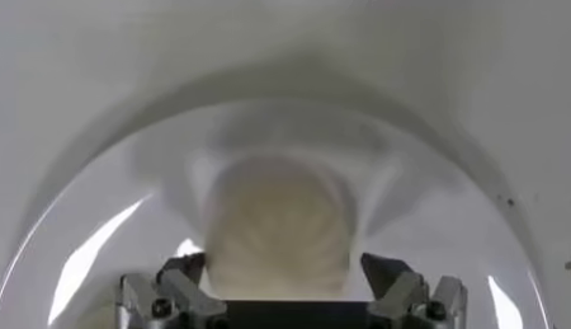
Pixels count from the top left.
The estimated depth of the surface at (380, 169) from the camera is 24 centimetres.
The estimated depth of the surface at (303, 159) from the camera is 24 centimetres.
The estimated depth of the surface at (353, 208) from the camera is 24 centimetres.
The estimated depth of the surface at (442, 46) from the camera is 25 centimetres.
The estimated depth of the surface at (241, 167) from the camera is 23 centimetres.
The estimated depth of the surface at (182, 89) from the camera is 25 centimetres.
